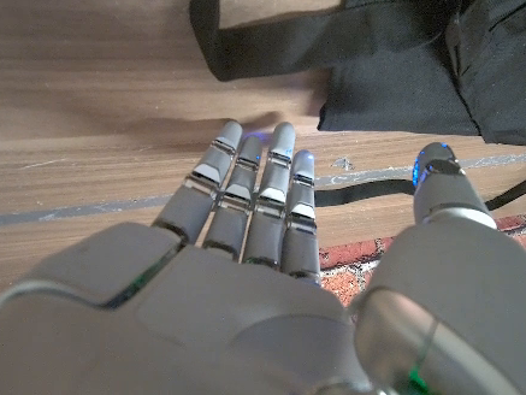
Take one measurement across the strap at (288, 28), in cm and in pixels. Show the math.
Physical size ~ 12.0 cm
Edges: (193, 28), (442, 28)
Size in pixels = 442 - 193 = 249 px
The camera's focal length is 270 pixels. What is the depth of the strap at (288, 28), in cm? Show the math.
Distance = focal length * physical size / size in pixels = 270 * 12.0 / 249 = 13.0 cm
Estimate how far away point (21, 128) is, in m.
0.147
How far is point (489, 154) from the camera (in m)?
0.299
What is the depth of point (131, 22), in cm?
11.3
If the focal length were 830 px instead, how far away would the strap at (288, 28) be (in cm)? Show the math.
Distance = focal length * physical size / size in pixels = 830 * 12.0 / 249 = 40.0 cm
